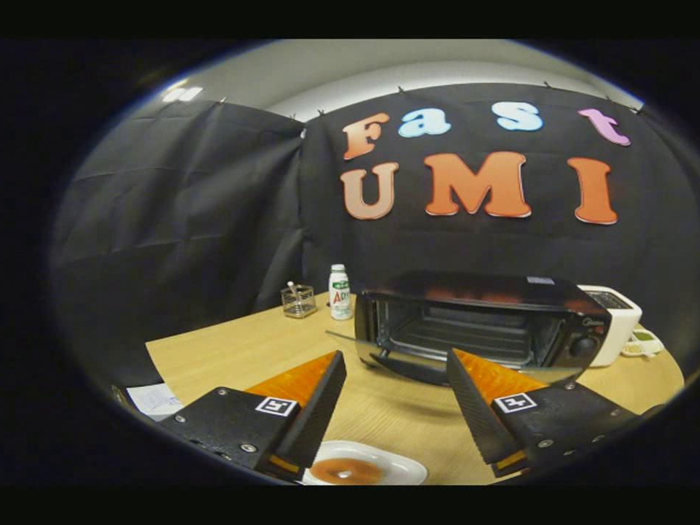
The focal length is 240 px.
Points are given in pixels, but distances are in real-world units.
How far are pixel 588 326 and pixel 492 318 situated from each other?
0.287m

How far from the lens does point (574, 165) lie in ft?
1.447

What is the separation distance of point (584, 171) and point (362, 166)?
2.892ft

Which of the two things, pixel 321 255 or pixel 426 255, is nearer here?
pixel 426 255

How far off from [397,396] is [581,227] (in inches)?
30.26

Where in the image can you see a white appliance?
(615,321)

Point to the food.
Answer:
(347, 469)

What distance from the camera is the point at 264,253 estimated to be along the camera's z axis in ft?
4.044

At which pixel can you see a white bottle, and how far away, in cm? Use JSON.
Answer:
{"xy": [340, 292], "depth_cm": 75.0}

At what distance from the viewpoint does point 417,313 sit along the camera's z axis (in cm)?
51.8

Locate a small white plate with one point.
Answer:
[399, 467]

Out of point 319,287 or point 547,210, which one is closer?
point 547,210

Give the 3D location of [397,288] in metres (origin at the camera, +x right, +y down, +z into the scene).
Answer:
(0.078, 0.049, 0.387)

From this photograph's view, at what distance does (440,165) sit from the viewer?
75.3 centimetres

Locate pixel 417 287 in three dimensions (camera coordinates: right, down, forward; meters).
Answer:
(0.112, 0.048, 0.386)

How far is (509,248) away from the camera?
0.654 metres

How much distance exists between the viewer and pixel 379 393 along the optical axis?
1.123 feet

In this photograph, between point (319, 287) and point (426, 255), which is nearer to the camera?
point (426, 255)

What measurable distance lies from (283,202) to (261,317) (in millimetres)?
731

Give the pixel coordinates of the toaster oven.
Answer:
(483, 317)

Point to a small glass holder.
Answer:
[299, 300]

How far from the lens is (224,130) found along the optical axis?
887mm

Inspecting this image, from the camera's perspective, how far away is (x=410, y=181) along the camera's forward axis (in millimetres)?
841
